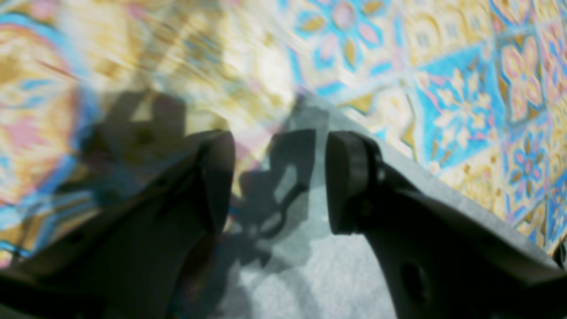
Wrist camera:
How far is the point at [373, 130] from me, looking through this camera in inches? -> 6.2 inches
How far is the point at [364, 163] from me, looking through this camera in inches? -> 3.2 inches
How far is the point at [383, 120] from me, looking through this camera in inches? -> 6.3 inches
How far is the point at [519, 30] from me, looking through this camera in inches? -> 8.0 inches
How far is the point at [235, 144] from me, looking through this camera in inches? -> 5.1 inches
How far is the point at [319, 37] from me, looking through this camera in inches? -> 5.5 inches
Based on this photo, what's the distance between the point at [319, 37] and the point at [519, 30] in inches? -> 7.7 inches
